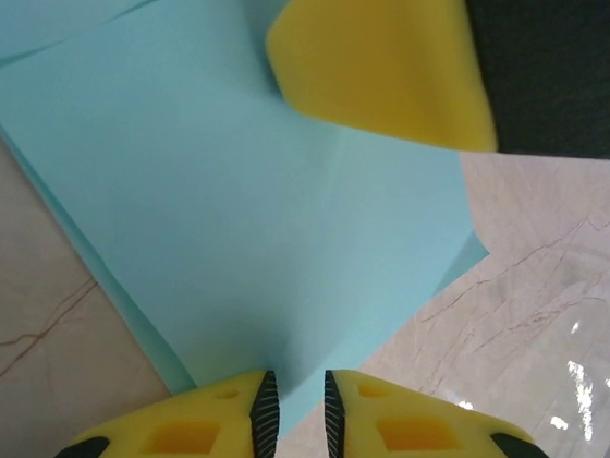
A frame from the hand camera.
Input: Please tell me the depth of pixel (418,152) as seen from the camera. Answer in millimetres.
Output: The depth is 110 millimetres.
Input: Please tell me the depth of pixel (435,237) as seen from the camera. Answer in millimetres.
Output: The depth is 120 millimetres.
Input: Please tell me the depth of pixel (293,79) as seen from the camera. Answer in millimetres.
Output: The depth is 72 millimetres.
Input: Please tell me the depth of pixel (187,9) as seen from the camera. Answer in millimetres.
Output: The depth is 70 millimetres.
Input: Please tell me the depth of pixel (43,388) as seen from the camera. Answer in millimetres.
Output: The depth is 66 millimetres.
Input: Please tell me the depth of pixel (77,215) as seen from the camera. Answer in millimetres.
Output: The depth is 65 millimetres.
